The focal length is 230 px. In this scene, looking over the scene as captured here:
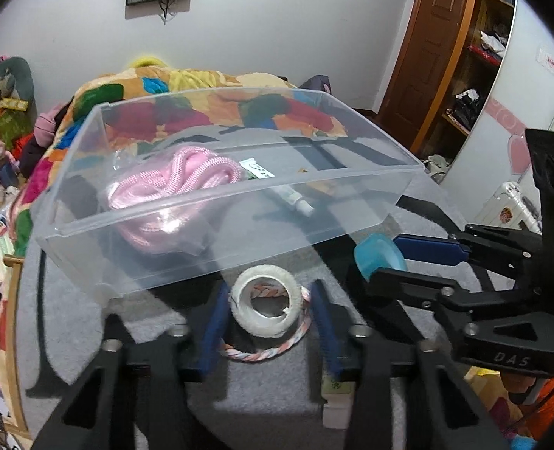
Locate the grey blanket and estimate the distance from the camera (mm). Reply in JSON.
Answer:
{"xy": [263, 385], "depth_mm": 108}

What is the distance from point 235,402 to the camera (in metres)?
0.10

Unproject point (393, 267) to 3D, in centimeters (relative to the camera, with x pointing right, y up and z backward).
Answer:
(7.1, -2.6, -12.8)

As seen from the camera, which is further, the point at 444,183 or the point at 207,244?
the point at 444,183

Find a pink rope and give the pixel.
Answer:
[172,180]

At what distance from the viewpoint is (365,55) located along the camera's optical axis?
1.62 metres

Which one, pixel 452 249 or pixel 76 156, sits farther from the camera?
pixel 452 249

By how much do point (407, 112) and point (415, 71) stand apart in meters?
0.45

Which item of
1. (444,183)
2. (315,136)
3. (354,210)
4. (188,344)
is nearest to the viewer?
(188,344)

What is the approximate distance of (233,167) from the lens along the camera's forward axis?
190mm

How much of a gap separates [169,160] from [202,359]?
159 mm

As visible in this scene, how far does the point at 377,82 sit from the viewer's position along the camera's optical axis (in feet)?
6.32

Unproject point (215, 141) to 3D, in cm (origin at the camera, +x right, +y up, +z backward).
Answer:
(-6.8, 9.3, -24.1)

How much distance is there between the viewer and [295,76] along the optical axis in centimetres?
162.8

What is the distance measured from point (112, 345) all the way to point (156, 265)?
0.199ft

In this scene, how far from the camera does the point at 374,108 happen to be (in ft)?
7.18

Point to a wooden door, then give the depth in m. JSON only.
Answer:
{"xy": [425, 59], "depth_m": 1.367}

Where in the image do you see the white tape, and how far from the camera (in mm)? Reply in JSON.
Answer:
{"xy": [264, 305], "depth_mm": 140}

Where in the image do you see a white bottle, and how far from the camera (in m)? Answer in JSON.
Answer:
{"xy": [337, 404], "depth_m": 0.088}

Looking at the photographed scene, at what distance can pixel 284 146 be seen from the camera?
0.909ft

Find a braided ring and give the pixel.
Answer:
(267,353)

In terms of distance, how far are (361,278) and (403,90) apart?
2.40 meters

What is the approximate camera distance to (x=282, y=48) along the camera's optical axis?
1.39 meters
